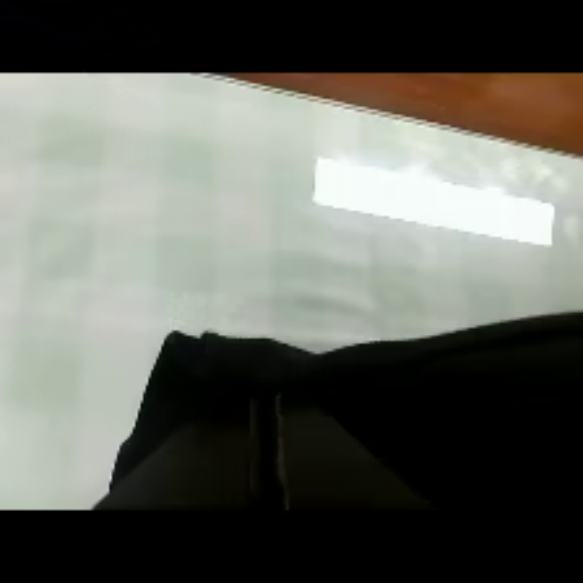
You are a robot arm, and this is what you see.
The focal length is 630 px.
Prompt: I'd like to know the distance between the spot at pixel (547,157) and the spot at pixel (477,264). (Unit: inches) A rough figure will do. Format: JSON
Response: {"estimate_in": 6}

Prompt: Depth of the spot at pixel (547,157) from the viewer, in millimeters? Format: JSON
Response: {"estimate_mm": 544}

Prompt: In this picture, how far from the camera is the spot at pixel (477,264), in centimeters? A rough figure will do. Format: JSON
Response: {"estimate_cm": 47}

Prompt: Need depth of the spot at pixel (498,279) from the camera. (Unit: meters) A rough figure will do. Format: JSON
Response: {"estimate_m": 0.47}

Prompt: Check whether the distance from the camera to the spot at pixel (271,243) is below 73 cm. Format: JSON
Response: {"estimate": true}

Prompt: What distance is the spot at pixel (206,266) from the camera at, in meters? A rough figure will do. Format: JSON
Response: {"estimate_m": 0.40}

